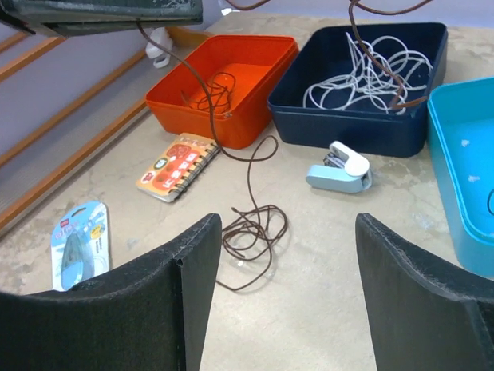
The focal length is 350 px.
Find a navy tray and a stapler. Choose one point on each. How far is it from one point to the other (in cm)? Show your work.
Navy tray: pixel (377, 133), depth ~ 37.0 cm
Stapler: pixel (345, 174), depth ~ 36.0 cm
Offset in the image plane ~ 5.8 cm
Depth offset = 37.0 - 36.0 = 1.0 cm
Distance = sqrt(offset in the image plane**2 + depth offset**2) = sqrt(5.8**2 + 1.0**2) = 5.9 cm
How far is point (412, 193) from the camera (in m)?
0.352
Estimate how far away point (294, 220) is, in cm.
37.0
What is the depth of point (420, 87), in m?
0.442
